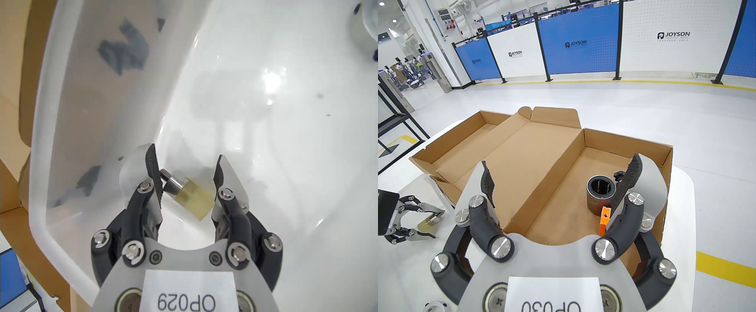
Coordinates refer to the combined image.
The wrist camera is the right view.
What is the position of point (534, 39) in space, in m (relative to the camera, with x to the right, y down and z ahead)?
(-0.415, -2.197, 2.592)

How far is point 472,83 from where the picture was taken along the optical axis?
4.245 m

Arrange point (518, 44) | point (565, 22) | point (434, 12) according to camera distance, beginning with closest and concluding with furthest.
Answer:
point (565, 22), point (518, 44), point (434, 12)

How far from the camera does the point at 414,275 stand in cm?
27.0

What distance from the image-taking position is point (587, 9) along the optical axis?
1941 mm

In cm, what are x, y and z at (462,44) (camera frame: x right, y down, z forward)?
(-259.3, -310.4, 378.0)

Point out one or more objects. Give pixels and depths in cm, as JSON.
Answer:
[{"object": "box", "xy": [544, 166], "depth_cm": 32.6}]

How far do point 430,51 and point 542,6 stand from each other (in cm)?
322.9

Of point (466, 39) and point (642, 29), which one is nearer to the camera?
point (642, 29)

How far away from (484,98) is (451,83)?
2180mm

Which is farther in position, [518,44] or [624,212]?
[518,44]

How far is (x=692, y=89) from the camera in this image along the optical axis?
5.690 ft

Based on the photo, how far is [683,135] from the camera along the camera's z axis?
4.033ft

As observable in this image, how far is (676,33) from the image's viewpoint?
5.471ft

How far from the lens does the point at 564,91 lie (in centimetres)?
241.5

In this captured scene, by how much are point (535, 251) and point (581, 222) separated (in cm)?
24.9

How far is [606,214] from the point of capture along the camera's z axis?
0.767ft

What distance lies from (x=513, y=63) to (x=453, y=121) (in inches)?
71.95
